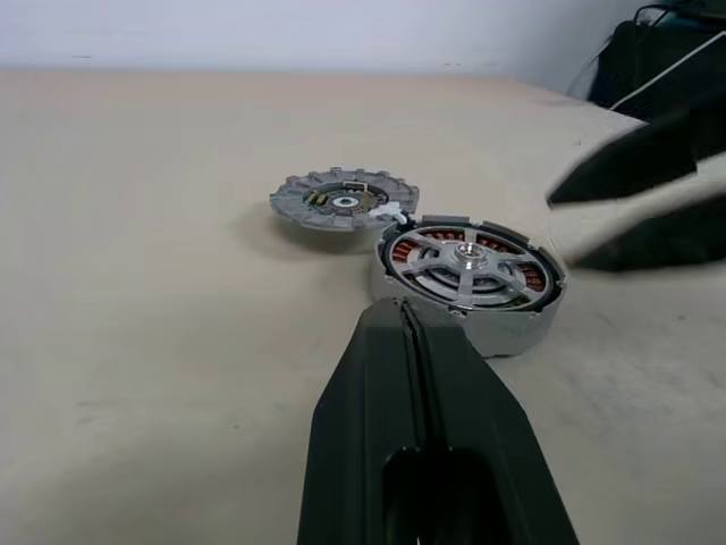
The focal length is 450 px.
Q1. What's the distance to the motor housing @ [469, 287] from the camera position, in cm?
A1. 20.4

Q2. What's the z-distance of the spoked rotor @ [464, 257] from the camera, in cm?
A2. 22.5

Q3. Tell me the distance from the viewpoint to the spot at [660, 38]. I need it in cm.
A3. 79.5

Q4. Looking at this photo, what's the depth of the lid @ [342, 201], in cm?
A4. 27.8

